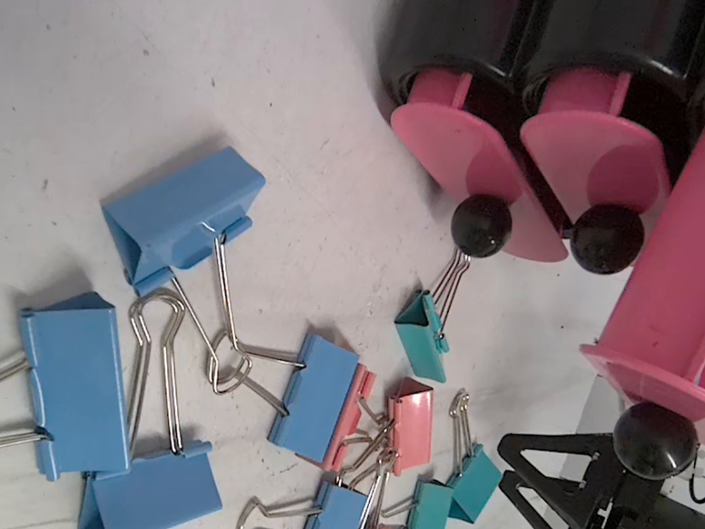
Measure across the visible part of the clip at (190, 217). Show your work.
Actual size ~ 2.7 cm
Edges: (171, 175), (207, 253)
Apparent size = sqrt((207 - 171)**2 + (253 - 175)**2) = 86 px
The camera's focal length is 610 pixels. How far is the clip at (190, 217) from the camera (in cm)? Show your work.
Distance from the camera = focal length * actual size / apparent size = 610 * 2.7 / 86 = 19.2 cm
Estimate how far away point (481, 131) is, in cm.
25.1
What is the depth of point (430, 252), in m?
0.36
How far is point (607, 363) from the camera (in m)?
0.21
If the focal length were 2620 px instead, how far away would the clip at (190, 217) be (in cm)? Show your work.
Distance from the camera = focal length * actual size / apparent size = 2620 * 2.7 / 86 = 82.3 cm
